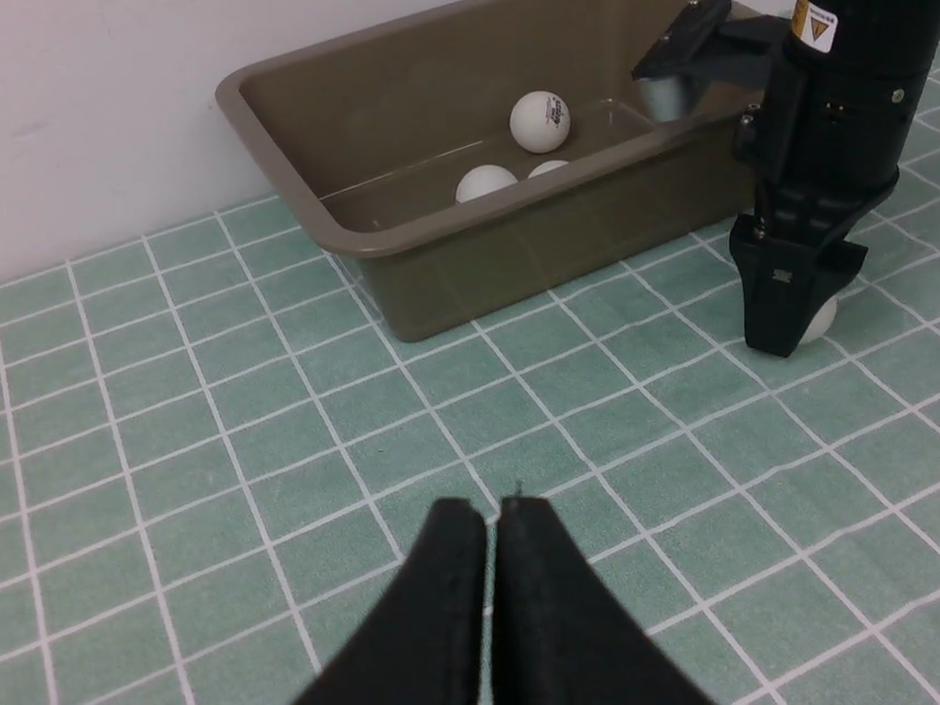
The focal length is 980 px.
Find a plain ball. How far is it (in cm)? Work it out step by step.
Position in the image: (538, 112)
Edges: (510, 122), (570, 122)
Size in the image = 570 - 510 = 60 px
Actual size ≈ 3.9 cm
Distance = focal length · actual size / size in the image = 980 · 3.9 / 60 = 63.7 cm
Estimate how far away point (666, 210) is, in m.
0.55
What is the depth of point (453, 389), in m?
0.50
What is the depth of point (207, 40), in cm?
60.3
